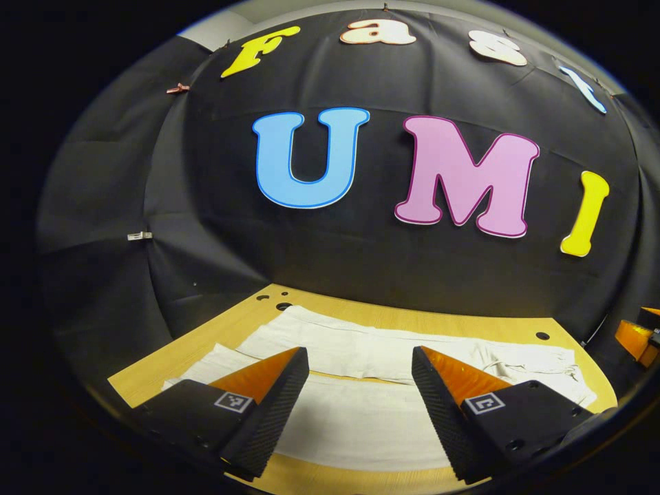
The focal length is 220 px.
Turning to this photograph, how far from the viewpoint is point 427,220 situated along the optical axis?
19.13 inches

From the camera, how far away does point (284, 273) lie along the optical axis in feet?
2.382

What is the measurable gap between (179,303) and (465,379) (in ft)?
3.186

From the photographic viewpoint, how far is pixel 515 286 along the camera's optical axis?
45.6 centimetres

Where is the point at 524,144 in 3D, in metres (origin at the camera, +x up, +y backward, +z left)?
(0.305, -0.331, -0.472)

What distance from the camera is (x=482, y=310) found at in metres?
0.526

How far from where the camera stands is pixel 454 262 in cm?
50.9

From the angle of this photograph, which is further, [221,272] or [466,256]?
[221,272]

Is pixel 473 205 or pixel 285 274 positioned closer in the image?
pixel 473 205

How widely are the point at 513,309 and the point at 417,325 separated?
0.323 meters

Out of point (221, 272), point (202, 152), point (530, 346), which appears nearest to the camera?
point (530, 346)

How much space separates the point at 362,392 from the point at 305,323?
28.6 cm

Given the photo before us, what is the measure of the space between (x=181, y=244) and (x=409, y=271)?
81.4 cm

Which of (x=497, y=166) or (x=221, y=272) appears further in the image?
(x=221, y=272)

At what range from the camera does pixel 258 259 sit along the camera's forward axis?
730 millimetres

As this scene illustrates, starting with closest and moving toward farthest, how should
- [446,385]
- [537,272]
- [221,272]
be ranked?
1. [446,385]
2. [537,272]
3. [221,272]

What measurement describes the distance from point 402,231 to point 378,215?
0.076m

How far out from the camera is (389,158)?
46.5 cm

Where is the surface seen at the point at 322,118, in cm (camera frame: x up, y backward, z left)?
(36.5, -46.6, 3.2)

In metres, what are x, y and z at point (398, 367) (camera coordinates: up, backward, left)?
(-0.289, -0.385, -0.134)

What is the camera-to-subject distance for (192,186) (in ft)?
2.216

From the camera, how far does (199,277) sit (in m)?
0.769

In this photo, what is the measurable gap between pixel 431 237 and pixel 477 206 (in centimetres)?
15.0
